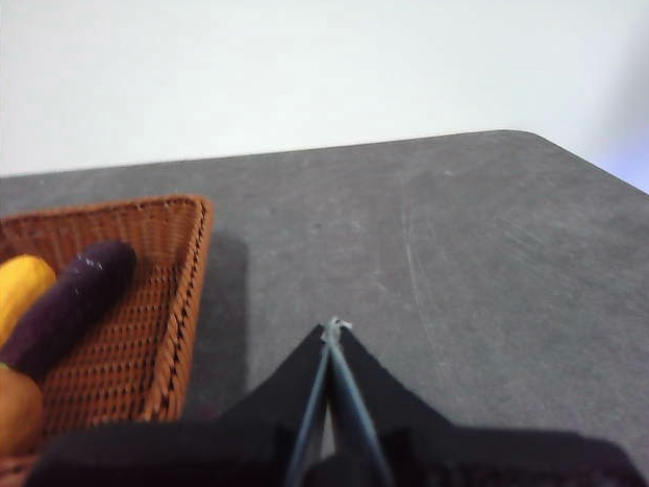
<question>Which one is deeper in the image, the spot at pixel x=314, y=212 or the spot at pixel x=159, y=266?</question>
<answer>In terms of distance to the camera, between the spot at pixel x=159, y=266 and the spot at pixel x=314, y=212 the larger belongs to the spot at pixel x=314, y=212.</answer>
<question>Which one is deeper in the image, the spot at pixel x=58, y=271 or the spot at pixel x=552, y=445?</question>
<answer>In terms of distance to the camera, between the spot at pixel x=552, y=445 and the spot at pixel x=58, y=271 the larger belongs to the spot at pixel x=58, y=271.</answer>
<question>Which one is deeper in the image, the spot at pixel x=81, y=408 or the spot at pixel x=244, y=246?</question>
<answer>In terms of distance to the camera, between the spot at pixel x=244, y=246 and the spot at pixel x=81, y=408 the larger belongs to the spot at pixel x=244, y=246.</answer>
